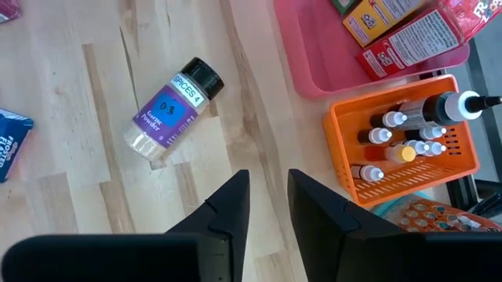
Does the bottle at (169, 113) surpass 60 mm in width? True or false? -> false
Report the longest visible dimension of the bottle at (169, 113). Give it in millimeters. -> The estimate for the length of the bottle at (169, 113) is 109 mm.
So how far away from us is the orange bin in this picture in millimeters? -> In camera coordinates, the orange bin has a depth of 292 mm.
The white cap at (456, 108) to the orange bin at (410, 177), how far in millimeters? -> Taking depth into account, the white cap at (456, 108) and the orange bin at (410, 177) are 92 mm apart.
